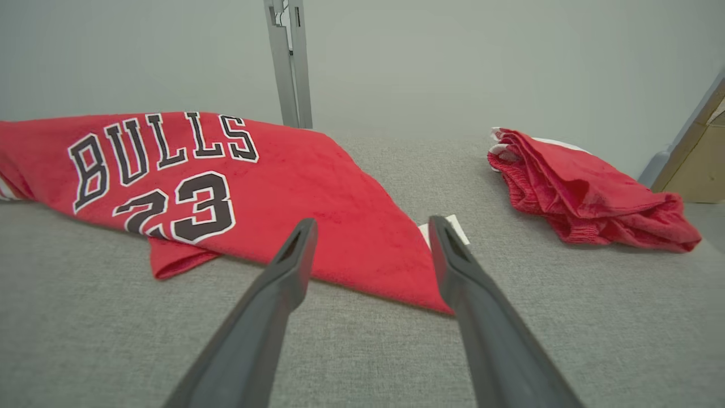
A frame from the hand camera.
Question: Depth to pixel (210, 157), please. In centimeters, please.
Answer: About 25.6 centimeters.

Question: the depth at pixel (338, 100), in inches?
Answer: Estimated at 26.7 inches.

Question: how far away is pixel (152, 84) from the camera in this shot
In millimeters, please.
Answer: 664 millimeters from the camera.

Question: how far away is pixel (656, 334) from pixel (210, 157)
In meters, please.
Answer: 0.371 meters

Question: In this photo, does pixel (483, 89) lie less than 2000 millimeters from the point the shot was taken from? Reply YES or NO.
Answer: YES

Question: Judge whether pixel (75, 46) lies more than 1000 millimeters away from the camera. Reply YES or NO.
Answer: NO

